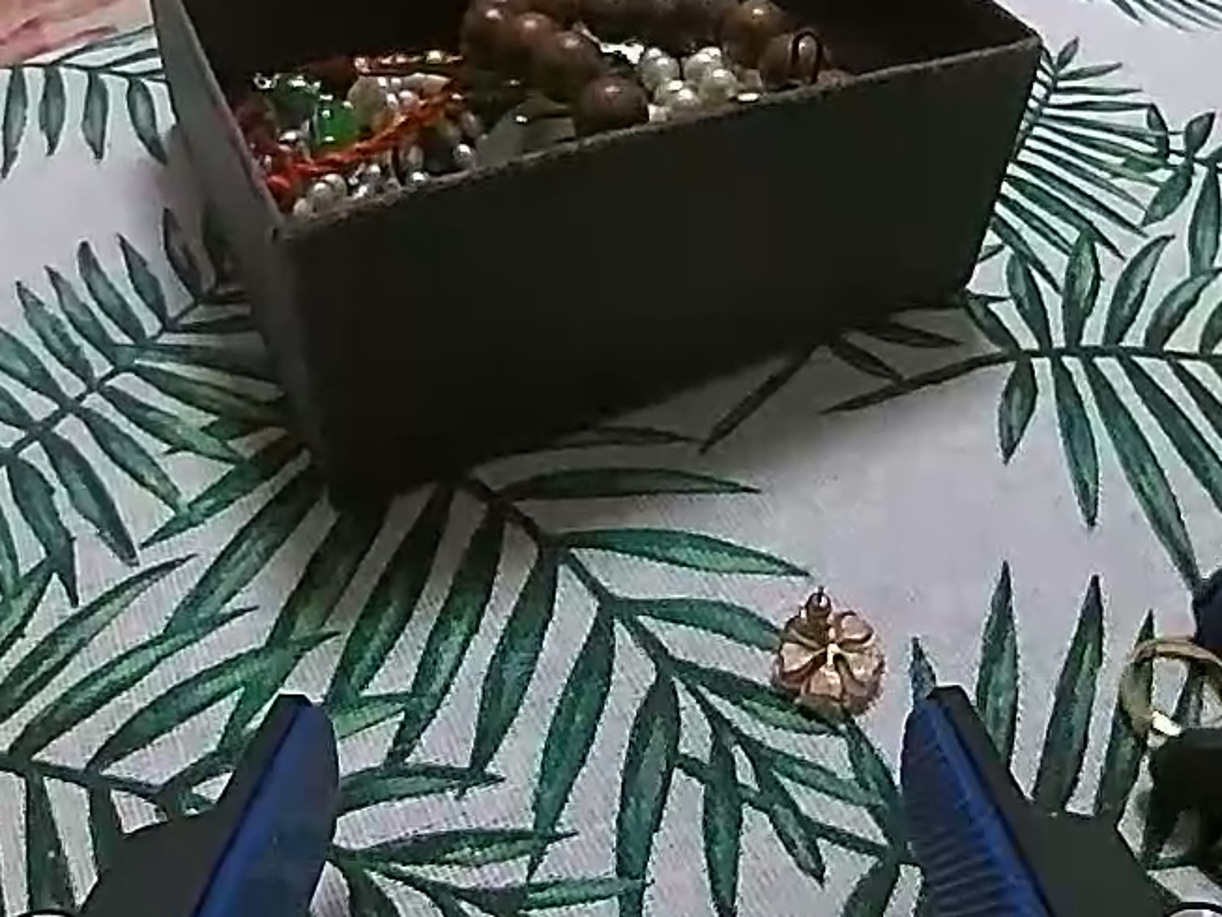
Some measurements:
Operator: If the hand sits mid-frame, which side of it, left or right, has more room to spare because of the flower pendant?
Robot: left
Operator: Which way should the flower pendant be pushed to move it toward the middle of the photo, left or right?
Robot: left
